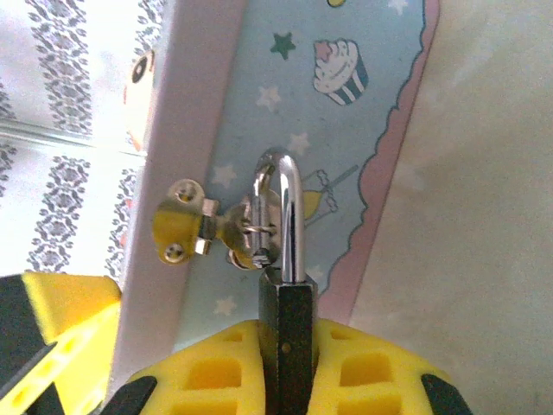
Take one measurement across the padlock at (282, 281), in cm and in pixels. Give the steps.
True span ≈ 1.2 cm
Edge pixels: (260, 284), (312, 279)
Span in the image = √((312 − 260)² + (284 − 279)²) = 52 px
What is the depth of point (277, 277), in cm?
7.6
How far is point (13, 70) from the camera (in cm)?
54.6
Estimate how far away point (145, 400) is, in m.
0.057
